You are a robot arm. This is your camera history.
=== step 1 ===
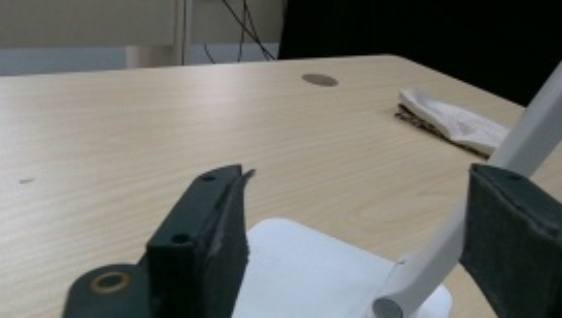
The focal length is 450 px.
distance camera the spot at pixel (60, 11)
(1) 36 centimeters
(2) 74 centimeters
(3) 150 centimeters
3
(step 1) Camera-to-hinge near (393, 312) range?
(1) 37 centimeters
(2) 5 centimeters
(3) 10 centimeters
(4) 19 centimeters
4
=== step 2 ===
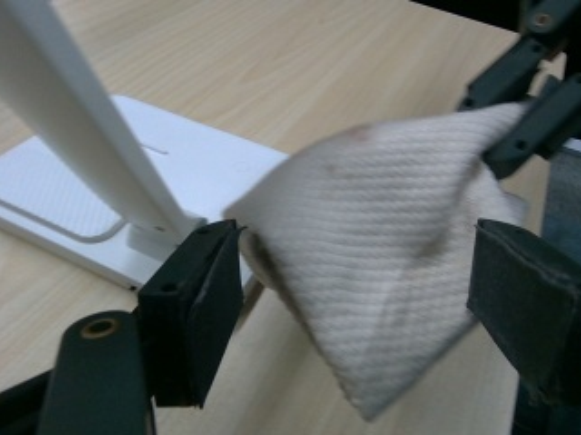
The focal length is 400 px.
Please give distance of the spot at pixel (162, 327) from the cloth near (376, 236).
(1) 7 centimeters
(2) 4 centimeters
1
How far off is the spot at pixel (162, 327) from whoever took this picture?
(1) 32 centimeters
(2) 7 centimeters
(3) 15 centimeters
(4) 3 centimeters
2
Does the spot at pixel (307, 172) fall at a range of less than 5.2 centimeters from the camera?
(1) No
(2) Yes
1
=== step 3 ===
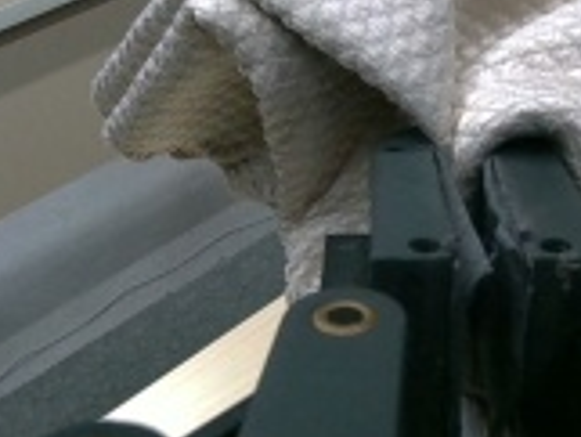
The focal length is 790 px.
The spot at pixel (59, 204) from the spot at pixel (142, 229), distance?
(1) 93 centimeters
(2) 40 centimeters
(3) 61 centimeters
2
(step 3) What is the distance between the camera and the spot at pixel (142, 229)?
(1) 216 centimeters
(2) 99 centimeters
1
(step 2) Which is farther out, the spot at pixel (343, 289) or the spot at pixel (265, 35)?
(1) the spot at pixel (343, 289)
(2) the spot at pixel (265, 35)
2
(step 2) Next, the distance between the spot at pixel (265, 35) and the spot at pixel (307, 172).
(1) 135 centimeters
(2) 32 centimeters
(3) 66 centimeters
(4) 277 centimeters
2
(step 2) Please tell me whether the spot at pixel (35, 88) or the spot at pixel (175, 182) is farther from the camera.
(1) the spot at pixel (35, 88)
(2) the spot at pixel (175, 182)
2
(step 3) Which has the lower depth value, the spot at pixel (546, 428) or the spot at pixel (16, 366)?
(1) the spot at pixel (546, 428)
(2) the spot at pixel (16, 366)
1
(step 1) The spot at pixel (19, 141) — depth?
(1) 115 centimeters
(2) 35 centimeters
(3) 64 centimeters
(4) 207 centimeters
2
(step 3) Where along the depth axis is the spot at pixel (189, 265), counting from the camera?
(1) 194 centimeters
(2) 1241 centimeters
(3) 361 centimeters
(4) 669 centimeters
1
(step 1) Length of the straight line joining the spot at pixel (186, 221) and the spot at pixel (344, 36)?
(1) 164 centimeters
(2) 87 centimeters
1
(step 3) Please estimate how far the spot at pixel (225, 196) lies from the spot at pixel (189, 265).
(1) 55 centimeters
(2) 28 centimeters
2
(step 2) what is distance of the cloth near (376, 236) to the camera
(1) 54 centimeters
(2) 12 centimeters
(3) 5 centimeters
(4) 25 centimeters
2
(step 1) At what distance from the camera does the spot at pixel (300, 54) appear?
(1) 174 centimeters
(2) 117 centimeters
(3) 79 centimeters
1
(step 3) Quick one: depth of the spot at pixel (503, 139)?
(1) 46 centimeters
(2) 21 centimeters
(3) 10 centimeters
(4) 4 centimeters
3
